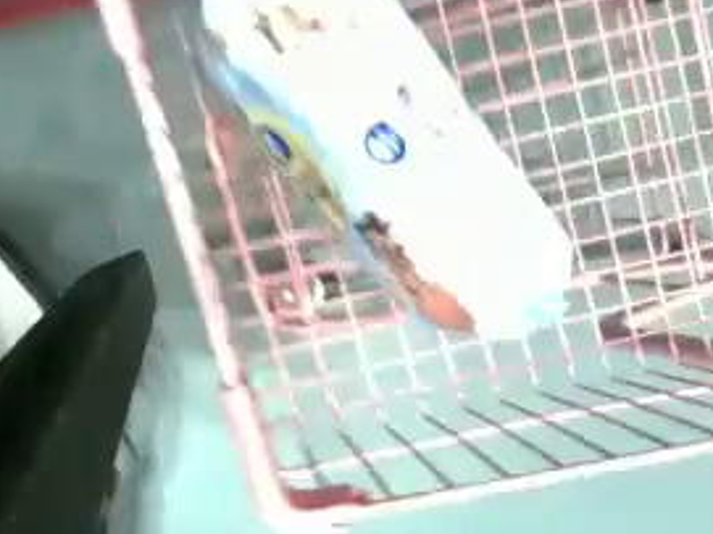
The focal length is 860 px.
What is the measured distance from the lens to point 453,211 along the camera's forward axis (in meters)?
0.42

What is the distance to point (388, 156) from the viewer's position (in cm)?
41.4

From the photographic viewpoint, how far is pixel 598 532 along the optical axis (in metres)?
1.16

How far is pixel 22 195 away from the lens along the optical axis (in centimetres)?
105.0

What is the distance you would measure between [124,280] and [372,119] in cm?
30.0

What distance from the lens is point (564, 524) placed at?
3.786ft

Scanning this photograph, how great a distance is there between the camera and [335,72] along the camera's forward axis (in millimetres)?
407

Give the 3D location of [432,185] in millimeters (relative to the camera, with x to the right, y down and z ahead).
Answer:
(38, -38, 417)

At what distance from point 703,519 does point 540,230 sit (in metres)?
0.92

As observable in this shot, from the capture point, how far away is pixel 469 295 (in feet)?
1.40

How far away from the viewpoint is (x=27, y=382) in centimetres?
10.3

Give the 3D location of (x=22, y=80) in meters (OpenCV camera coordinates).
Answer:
(-0.378, -0.211, 1.028)

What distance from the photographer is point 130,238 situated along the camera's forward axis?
105.8cm

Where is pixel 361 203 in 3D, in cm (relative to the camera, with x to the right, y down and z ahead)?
(0.4, -3.0, 42.2)
